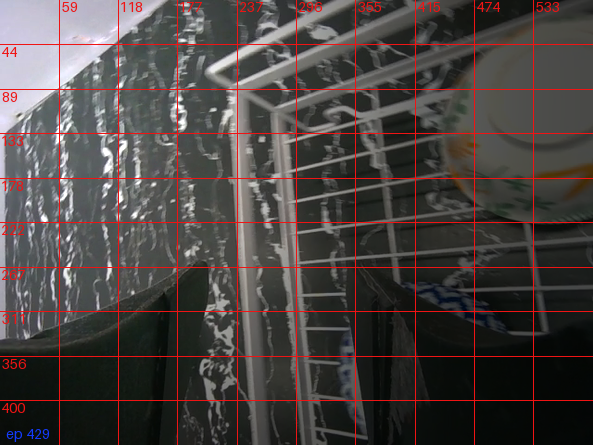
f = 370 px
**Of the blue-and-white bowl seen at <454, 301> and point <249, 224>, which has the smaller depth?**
The blue-and-white bowl seen at <454, 301>, it seems.

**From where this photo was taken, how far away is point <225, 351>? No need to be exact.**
Around 0.40m.

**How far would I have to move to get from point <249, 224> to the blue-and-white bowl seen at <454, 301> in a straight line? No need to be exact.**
It's about 0.14m.

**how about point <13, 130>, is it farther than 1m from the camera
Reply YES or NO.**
NO

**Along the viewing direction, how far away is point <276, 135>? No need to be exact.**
Looks like 0.31m.

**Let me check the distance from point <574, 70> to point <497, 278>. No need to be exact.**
Close to 0.15m.

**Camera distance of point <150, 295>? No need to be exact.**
0.10m from the camera.

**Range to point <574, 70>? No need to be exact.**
0.17m or so.

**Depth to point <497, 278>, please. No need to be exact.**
0.26m or so.

